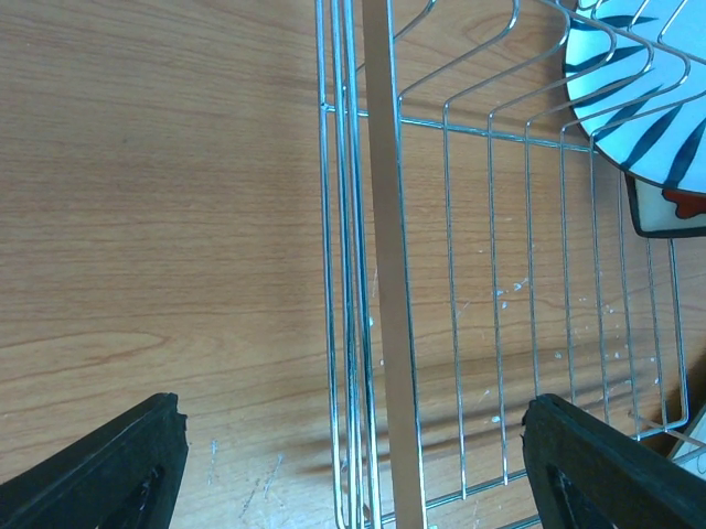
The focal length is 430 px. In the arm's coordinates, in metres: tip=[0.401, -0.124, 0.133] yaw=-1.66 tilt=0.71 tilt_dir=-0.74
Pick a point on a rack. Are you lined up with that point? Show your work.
Rack: pixel (496, 254)
Spot straight below the gripper: (239, 366)
Error right in the image: about 0.162 m
Error up in the image: about 0.062 m
Image right, in the arm's axes = (cos(yaw), sin(yaw)) = (cos(-1.66), sin(-1.66)) = (-0.089, -0.996)
Image up, in the arm's axes = (-sin(yaw), cos(yaw)) = (0.996, -0.089)
Move = error right * image right + error up * image up = 0.162 * (-0.089, -0.996) + 0.062 * (0.996, -0.089) = (0.047, -0.167) m
Goal = tip + move = (0.401, -0.124) + (0.047, -0.167) = (0.448, -0.291) m
Length of the move = sqrt(0.047^2 + (-0.167)^2) = 0.173 m
Lined up (within 0.02 m)? 0.173 >= 0.02, so no
